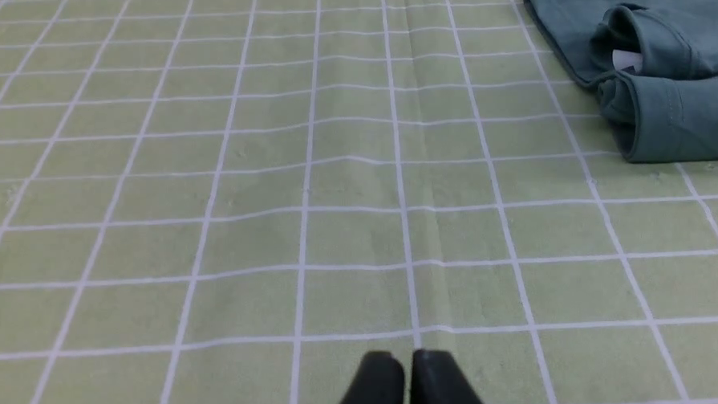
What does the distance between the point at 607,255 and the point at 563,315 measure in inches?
1.75

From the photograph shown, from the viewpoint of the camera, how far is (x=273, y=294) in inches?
12.24

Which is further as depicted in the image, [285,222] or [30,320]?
[285,222]

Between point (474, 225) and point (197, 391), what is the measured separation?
14.6cm

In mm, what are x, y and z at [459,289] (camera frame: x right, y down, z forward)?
(43, 38, 307)

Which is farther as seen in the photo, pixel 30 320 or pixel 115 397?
pixel 30 320

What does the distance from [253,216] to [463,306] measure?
11.5 cm

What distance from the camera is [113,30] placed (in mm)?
529

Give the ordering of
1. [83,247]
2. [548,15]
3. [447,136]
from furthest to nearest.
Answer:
[548,15], [447,136], [83,247]

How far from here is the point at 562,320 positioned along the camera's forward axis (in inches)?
11.46

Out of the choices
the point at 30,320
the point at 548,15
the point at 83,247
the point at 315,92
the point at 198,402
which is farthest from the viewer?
the point at 548,15

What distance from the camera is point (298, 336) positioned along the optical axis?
0.957 feet

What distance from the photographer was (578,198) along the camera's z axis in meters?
0.35

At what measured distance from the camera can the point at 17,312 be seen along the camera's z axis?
0.31 m

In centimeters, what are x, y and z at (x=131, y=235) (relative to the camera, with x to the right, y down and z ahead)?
(-10.7, 1.6, 34.9)

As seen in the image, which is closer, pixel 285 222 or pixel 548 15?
pixel 285 222

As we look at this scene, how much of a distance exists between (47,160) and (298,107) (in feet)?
0.46

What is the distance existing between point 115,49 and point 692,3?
0.38 metres

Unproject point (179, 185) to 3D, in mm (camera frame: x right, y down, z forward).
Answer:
(-92, -9, 378)

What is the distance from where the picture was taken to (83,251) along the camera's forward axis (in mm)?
341

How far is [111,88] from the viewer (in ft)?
1.51

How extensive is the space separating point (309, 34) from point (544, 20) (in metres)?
0.16

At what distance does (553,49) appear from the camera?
47.1cm
